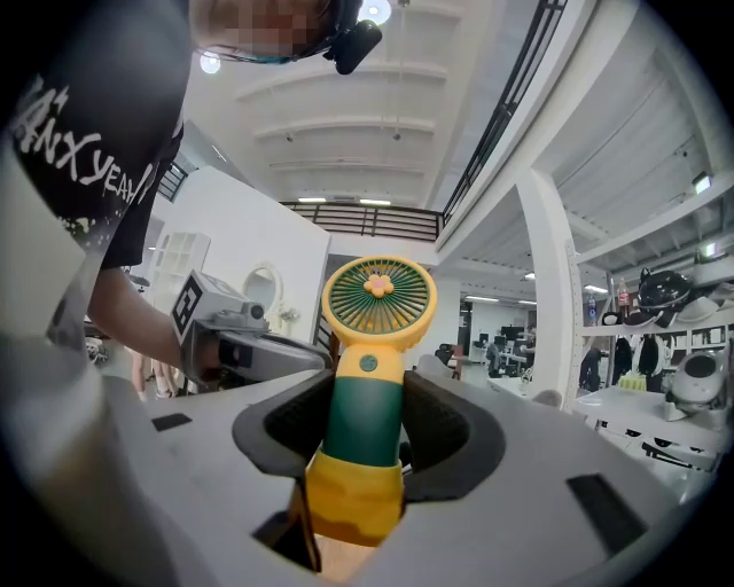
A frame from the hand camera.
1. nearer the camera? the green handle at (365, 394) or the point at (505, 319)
green handle at (365, 394)
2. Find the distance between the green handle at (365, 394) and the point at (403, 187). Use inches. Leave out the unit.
280.4
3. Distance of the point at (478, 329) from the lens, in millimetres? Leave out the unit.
5047
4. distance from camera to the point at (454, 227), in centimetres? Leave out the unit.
245.3
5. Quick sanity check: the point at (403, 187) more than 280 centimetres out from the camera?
Yep
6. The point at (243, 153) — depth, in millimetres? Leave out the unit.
3972
